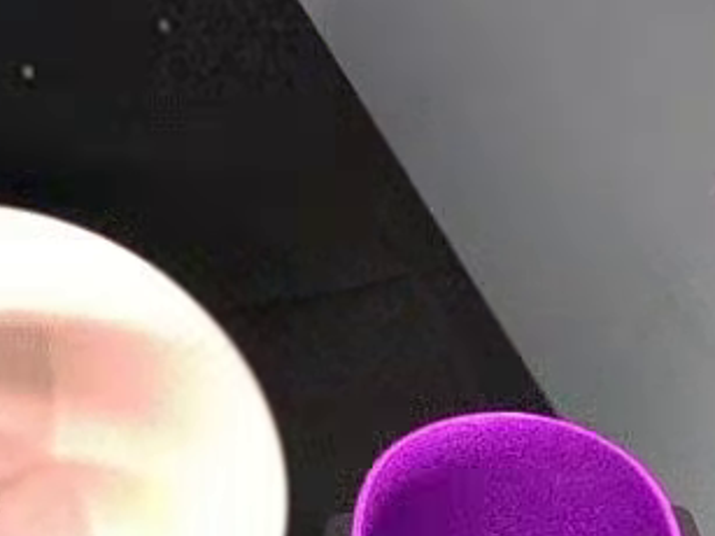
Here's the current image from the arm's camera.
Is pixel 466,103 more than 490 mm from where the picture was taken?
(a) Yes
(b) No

a

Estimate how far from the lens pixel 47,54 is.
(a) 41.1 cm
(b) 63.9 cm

a

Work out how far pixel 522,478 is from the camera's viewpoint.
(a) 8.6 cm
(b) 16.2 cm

b

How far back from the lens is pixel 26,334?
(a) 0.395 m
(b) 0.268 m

b

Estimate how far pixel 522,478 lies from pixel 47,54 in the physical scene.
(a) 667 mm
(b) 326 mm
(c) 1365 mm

b

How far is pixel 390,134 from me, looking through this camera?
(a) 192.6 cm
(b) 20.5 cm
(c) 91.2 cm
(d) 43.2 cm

c

